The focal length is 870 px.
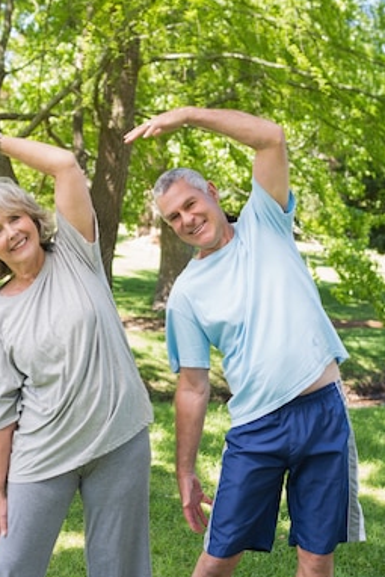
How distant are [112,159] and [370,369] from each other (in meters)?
4.55

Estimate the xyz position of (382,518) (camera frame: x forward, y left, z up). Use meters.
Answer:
(5.13, -1.13, -1.37)

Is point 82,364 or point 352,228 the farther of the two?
point 352,228

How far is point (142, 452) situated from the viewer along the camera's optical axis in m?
2.98

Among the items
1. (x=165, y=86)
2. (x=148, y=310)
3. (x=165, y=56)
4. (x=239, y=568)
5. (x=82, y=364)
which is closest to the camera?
(x=82, y=364)

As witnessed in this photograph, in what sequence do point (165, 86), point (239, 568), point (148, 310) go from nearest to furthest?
point (239, 568) < point (165, 86) < point (148, 310)

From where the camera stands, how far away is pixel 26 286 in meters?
3.00

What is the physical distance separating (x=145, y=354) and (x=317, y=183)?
300cm

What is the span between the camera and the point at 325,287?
21833 millimetres

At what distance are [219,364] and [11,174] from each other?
3.80 metres

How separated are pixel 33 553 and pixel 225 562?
2.14 ft

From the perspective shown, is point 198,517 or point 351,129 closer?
point 198,517

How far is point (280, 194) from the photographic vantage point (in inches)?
118

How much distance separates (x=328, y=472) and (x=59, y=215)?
126cm

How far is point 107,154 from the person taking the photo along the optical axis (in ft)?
29.5

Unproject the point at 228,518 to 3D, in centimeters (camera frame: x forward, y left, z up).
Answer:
(291, -12, -78)

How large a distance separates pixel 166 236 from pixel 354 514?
1172cm

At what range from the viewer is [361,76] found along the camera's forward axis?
30.8 feet

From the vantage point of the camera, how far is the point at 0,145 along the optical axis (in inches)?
121

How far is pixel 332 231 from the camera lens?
10.3 meters

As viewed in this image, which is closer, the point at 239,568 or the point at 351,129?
the point at 239,568

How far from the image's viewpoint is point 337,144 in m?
10.2

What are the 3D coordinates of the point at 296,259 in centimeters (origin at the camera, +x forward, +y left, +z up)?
(304, -36, 10)
